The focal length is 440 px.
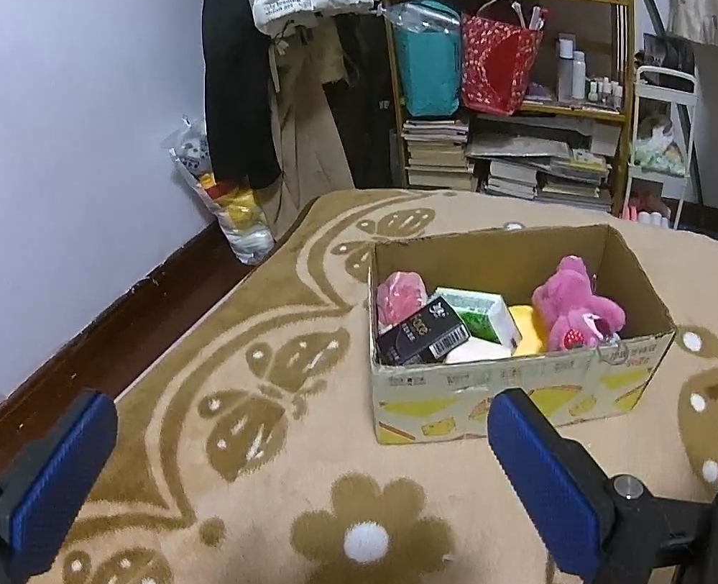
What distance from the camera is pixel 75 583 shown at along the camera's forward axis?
0.838ft

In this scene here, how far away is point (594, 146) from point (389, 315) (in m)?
1.117

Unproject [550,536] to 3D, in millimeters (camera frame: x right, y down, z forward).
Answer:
(41, 51, 77)

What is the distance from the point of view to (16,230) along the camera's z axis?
2.734 ft

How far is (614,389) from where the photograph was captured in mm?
326

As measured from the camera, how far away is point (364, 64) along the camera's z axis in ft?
4.148

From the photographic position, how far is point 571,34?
107.5 centimetres

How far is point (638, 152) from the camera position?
1028 millimetres

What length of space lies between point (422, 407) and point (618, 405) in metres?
0.192

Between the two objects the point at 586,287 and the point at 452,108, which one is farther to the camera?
the point at 452,108

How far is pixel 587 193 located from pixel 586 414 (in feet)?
3.522

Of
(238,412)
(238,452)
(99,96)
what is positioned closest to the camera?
(238,452)

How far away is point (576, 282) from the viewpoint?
0.347m

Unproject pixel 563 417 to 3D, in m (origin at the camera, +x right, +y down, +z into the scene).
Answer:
(0.181, 0.110, 0.349)

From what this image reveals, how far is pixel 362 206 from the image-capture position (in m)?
0.738

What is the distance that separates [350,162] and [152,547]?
1.181 m

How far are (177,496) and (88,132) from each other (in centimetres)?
101.1

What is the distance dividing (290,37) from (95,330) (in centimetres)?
97.7

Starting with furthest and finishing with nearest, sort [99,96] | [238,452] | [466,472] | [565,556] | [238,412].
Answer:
[99,96]
[238,412]
[238,452]
[466,472]
[565,556]

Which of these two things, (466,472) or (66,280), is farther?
(66,280)

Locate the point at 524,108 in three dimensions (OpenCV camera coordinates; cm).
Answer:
(47.2, -49.6, 109.8)

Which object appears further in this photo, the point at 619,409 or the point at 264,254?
the point at 264,254

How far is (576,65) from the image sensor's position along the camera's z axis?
1.058 metres
